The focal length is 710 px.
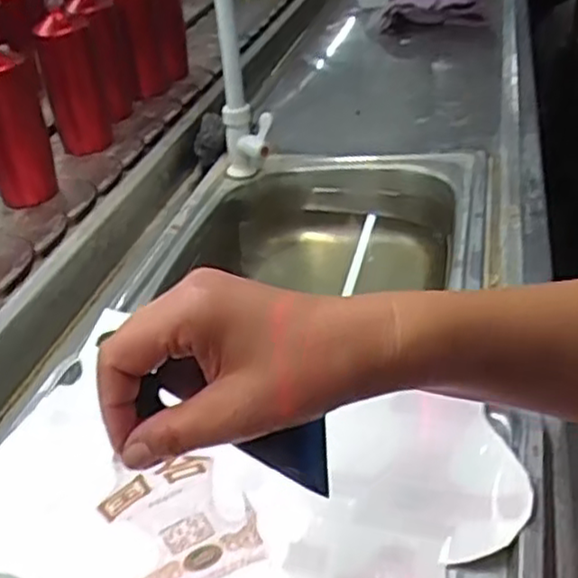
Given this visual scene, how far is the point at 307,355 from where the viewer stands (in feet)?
0.952

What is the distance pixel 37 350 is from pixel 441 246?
0.476 m

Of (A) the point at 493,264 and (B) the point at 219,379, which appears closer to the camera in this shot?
(B) the point at 219,379

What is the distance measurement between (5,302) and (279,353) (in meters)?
0.489

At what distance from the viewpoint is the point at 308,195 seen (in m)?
0.975

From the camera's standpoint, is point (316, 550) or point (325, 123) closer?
point (316, 550)

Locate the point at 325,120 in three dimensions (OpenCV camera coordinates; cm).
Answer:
(5.7, -26.3, 113.2)

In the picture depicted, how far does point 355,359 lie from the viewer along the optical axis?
0.971 ft

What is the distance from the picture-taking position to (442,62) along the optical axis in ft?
4.464

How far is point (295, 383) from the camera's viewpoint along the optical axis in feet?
0.949

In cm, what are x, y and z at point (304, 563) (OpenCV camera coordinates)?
(0.9, 16.9, 43.8)

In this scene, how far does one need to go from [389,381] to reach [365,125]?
2.866 ft

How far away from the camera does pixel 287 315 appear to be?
29.5cm

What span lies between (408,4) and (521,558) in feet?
4.234

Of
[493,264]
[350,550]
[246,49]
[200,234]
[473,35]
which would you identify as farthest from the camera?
[246,49]

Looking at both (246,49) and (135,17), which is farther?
(246,49)

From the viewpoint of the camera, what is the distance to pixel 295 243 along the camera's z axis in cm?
92.0

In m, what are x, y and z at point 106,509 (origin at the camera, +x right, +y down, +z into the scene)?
(-0.084, 0.101, 0.320)

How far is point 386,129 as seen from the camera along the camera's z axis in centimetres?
109.8

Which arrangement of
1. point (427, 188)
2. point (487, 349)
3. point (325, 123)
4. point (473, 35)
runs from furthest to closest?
point (473, 35)
point (325, 123)
point (427, 188)
point (487, 349)

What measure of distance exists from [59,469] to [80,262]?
0.279 metres

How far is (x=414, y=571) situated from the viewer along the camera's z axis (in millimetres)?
420
